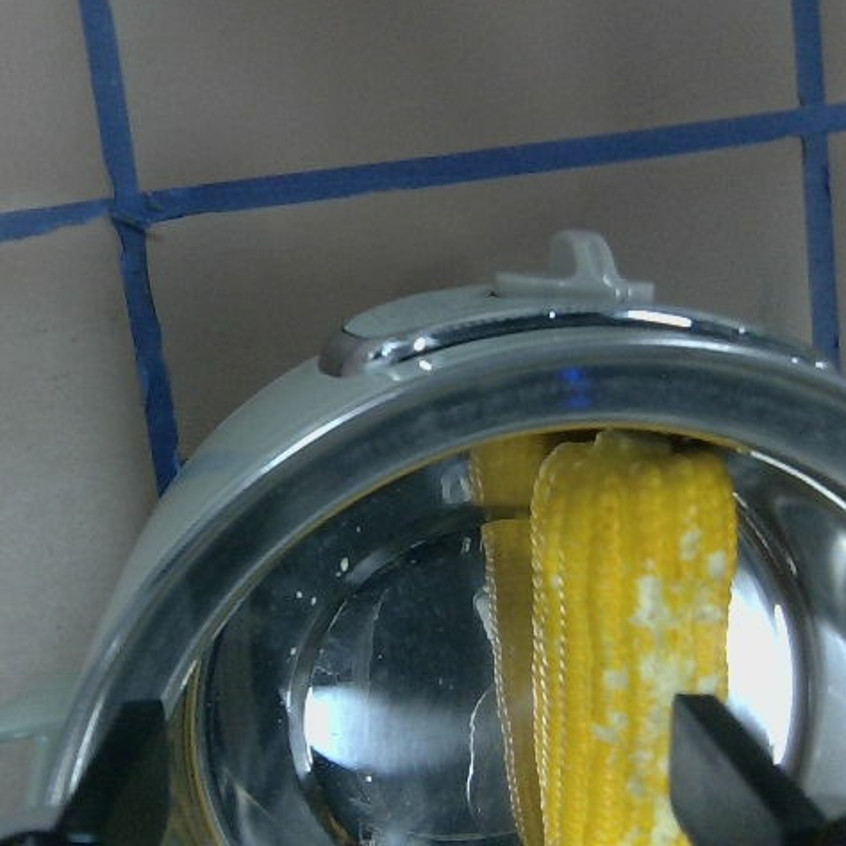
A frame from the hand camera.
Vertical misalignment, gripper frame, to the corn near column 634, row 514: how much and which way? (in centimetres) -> up by 3.1
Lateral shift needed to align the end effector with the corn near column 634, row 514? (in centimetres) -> right by 5.5
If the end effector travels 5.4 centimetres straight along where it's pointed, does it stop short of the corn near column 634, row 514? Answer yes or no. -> no
